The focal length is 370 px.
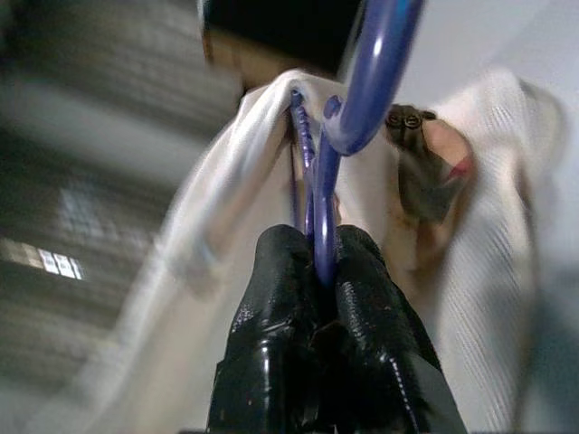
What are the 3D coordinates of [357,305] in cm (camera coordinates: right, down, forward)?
(1.2, 1.6, 6.4)

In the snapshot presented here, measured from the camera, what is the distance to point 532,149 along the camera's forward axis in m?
0.220

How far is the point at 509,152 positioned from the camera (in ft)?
0.779

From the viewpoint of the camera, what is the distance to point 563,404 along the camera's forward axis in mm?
156

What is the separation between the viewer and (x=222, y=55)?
3.014ft

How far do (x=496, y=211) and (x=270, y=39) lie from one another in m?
0.783

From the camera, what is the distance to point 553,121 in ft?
0.697

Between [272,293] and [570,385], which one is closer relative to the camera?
[272,293]

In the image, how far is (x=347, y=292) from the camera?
67 millimetres

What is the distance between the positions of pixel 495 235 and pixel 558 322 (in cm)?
6.7

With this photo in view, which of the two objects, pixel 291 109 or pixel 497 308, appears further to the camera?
pixel 497 308

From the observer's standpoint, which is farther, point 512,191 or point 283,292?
point 512,191

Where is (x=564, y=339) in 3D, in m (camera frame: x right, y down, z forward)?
(0.126, 0.057, 0.164)

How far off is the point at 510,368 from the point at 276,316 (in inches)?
7.17

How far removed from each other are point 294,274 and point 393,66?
0.039 m

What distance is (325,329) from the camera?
0.209 ft

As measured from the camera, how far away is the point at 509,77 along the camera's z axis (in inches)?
10.33
